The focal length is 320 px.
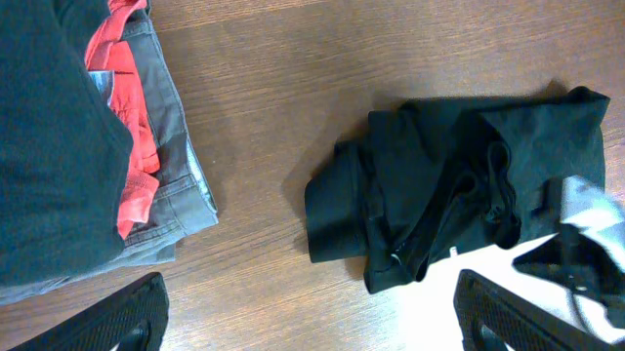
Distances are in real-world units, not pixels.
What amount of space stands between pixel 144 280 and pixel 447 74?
1.375ft

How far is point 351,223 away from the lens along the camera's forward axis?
362 mm

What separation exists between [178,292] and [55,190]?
0.185m

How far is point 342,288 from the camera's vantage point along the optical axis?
0.400 meters

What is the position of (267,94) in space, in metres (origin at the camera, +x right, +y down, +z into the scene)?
(-0.054, -0.095, 0.365)

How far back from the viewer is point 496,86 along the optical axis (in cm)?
42.1

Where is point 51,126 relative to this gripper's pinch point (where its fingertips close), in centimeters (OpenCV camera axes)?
(-19.1, -7.0, 13.4)

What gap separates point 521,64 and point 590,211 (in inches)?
9.99

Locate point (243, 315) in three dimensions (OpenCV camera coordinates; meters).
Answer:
(-0.084, 0.167, 0.378)

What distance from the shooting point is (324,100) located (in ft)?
1.240

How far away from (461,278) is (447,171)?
319 mm

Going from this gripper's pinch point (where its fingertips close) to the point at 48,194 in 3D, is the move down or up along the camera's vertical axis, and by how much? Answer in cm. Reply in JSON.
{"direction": "up", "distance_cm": 2.1}

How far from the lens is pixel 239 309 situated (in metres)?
0.377

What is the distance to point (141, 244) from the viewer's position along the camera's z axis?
31.1cm

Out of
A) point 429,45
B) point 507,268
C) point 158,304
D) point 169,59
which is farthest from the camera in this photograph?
point 507,268

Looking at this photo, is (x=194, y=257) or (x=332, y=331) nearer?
(x=194, y=257)

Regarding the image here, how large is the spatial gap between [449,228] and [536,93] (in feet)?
0.764

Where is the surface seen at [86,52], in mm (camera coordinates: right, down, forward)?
(-195, -106, 269)

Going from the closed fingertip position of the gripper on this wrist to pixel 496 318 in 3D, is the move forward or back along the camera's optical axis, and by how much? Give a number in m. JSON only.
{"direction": "back", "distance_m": 0.020}

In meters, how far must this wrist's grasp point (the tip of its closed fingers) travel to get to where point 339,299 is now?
0.331

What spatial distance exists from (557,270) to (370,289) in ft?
0.628

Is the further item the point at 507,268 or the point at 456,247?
the point at 507,268

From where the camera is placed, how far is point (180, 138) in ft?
1.024

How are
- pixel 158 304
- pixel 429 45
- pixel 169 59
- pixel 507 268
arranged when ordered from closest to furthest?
pixel 158 304, pixel 169 59, pixel 429 45, pixel 507 268

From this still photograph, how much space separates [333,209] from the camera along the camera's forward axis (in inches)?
14.10

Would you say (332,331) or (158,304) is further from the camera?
(332,331)

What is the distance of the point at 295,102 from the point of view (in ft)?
1.219
